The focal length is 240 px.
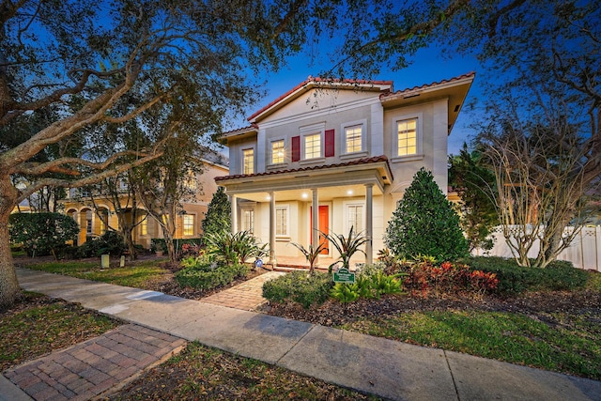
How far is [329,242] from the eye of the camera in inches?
430

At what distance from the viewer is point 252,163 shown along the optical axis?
12.4 meters

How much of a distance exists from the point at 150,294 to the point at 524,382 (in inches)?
288

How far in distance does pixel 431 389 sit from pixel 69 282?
10.1 m

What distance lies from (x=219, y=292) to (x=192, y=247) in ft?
17.5

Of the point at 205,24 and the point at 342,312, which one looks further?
the point at 205,24

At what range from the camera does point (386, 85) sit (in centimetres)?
931

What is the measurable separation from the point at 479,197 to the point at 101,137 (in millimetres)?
15511

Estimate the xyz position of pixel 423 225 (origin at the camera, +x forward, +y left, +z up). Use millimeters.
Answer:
(6969, -3568, -733)

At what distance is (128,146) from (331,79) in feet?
28.9

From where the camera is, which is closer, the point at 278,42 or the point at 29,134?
the point at 278,42

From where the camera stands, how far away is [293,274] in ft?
19.9

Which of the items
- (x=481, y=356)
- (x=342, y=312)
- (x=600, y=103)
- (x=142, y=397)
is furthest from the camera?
(x=600, y=103)

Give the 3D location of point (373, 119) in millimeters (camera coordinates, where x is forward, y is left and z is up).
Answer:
(9633, -2907, 3225)

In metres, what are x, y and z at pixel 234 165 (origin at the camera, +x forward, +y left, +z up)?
(12.70, 3.48, 1.83)

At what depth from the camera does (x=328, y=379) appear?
2809 mm

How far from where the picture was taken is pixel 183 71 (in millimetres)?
7379

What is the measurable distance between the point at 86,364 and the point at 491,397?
4865 millimetres

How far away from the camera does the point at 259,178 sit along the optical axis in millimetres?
9031

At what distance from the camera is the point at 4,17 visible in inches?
213

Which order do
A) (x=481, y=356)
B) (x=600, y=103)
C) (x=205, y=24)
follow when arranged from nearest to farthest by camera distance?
1. (x=481, y=356)
2. (x=205, y=24)
3. (x=600, y=103)

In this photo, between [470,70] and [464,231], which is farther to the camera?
[464,231]

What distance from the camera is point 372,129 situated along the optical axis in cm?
962
